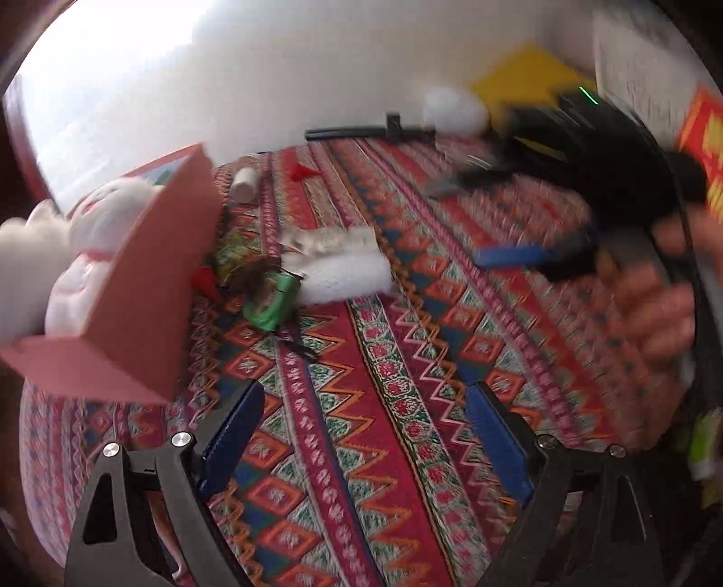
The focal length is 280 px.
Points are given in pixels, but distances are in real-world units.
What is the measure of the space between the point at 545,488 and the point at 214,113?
80.6cm

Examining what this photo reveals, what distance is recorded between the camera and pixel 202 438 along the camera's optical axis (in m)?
0.068

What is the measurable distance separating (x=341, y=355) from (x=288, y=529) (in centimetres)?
13.3

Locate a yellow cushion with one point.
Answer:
(529,72)

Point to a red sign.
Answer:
[705,136]

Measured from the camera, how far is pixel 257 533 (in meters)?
0.124

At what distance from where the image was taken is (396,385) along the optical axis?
189 millimetres

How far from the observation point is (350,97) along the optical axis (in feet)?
1.859

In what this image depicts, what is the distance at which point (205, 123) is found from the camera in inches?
20.23

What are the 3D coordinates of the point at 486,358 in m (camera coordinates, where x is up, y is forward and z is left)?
(-0.041, 0.196, -0.097)

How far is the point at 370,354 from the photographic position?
205mm

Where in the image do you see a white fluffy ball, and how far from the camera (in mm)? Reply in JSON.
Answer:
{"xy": [454, 113], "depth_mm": 561}

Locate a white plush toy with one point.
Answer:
[104,217]

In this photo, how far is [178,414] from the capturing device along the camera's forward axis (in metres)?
0.176

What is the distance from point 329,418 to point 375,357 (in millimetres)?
56

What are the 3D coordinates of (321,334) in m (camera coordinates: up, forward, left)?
(-0.023, 0.218, 0.030)

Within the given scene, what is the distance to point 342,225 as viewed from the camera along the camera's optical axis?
0.298 metres

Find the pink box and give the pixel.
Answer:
(149,289)

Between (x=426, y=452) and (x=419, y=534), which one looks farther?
(x=426, y=452)

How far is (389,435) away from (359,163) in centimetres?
39.7

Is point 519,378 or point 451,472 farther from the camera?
point 519,378

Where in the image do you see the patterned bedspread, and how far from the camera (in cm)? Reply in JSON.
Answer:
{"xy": [362, 452], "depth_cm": 16.1}

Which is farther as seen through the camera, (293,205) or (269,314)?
(293,205)
